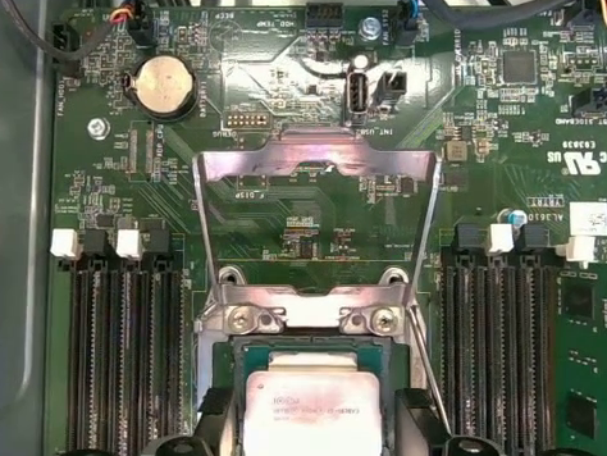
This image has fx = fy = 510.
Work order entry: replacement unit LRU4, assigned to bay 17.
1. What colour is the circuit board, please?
Mostly green.
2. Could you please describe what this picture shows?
It shows a computer motherboard from above, with a processor in a socket whose metal frame is open, memory slots on either side and a round coin battery near the top left.
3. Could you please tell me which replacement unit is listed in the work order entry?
The replacement unit listed is LRU4.
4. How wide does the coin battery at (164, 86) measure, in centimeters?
Best guess: 2.2cm.
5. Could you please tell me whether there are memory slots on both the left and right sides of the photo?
Yes, there are memory slots on both sides.
